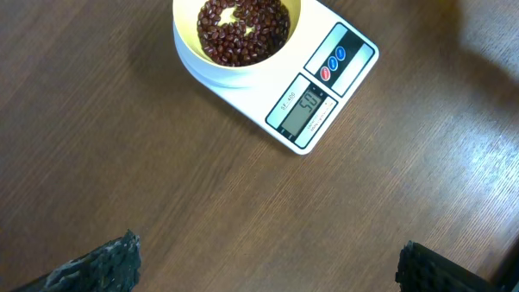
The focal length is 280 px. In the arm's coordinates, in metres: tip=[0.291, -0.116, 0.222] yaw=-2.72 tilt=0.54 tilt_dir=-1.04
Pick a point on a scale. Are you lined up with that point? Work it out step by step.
Scale: pixel (291, 91)
Spot straight below the gripper: (284, 200)
Offset right in the image ≈ 0.007 m
Offset up in the image ≈ 0.122 m
Image right, in the arm's axes = (cos(yaw), sin(yaw)) = (cos(-2.72), sin(-2.72)) = (-0.912, -0.409)
Image up, in the arm's axes = (-sin(yaw), cos(yaw)) = (0.409, -0.912)
Move = offset right × image right + offset up × image up = 0.007 × (-0.912, -0.409) + 0.122 × (0.409, -0.912) = (0.044, -0.114) m
New position = tip + move = (0.291, -0.116) + (0.044, -0.114) = (0.335, -0.230) m
Distance to move = √(0.044² + (-0.114)²) = 0.122 m
Lined up (within 0.02 m)? 0.122 ≥ 0.02, so no
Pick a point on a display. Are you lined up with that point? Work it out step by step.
Display: pixel (306, 106)
Spot straight below the gripper: (284, 200)
Offset right in the image ≈ 0.023 m
Offset up in the image ≈ 0.106 m
Image right, in the arm's axes = (cos(yaw), sin(yaw)) = (cos(-2.72), sin(-2.72)) = (-0.912, -0.409)
Image up, in the arm's axes = (-sin(yaw), cos(yaw)) = (0.409, -0.912)
Move = offset right × image right + offset up × image up = 0.023 × (-0.912, -0.409) + 0.106 × (0.409, -0.912) = (0.022, -0.106) m
New position = tip + move = (0.291, -0.116) + (0.022, -0.106) = (0.313, -0.222) m
Distance to move = √(0.022² + (-0.106)²) = 0.108 m
Lined up (within 0.02 m)? 0.108 ≥ 0.02, so no
